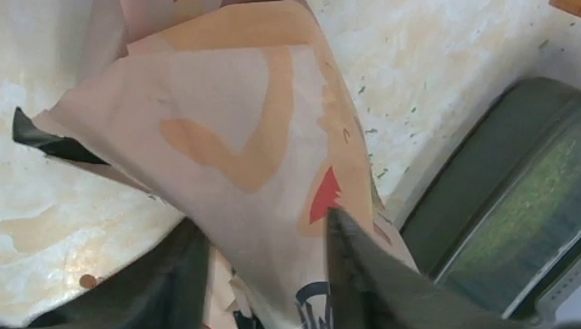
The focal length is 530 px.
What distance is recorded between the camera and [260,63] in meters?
0.161

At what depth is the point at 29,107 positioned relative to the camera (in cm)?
23.4

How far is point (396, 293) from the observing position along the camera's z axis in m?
0.088

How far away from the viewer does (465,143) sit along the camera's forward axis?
46.9 centimetres

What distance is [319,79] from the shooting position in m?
0.183

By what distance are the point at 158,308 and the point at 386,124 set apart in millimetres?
328

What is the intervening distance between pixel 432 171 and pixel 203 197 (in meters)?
0.363

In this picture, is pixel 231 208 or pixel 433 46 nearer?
pixel 231 208

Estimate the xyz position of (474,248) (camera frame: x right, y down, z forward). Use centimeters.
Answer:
(14.8, 6.7, 43.0)

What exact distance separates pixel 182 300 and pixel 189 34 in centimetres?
9.0

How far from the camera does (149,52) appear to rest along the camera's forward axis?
0.476ft

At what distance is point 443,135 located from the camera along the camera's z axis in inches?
17.51

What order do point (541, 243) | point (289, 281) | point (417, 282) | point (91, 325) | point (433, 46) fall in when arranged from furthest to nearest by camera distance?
point (541, 243) > point (433, 46) > point (289, 281) > point (417, 282) > point (91, 325)

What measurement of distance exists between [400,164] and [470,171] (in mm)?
62

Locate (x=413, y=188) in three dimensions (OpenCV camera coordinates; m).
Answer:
(0.107, 0.021, 0.465)

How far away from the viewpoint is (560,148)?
411 millimetres

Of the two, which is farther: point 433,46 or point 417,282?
point 433,46

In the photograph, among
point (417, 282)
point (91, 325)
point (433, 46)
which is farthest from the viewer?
point (433, 46)

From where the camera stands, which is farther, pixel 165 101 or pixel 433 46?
pixel 433 46

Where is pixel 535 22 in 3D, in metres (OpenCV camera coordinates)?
(0.198, -0.115, 0.429)

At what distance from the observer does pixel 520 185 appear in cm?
41.8

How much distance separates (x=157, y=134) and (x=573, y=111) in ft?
1.227
